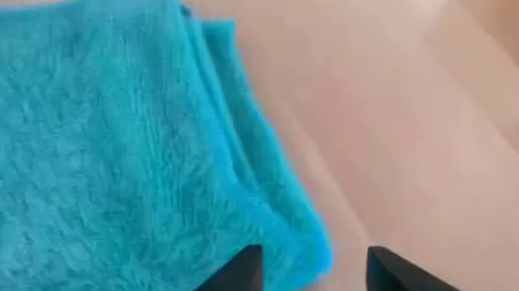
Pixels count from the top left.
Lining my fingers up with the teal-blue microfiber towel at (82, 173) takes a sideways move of 82 mm left.
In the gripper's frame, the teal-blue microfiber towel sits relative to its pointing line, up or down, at 12 mm up.
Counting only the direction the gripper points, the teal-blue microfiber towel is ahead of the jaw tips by 42 mm.
